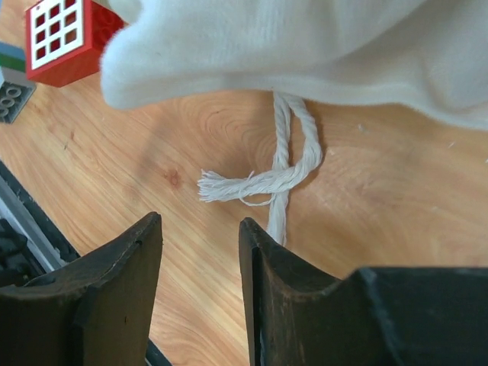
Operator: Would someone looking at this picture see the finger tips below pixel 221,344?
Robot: No.
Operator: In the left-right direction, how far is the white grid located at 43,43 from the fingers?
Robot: Left: 13.7 cm.
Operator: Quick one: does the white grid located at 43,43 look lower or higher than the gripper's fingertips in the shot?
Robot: Higher.
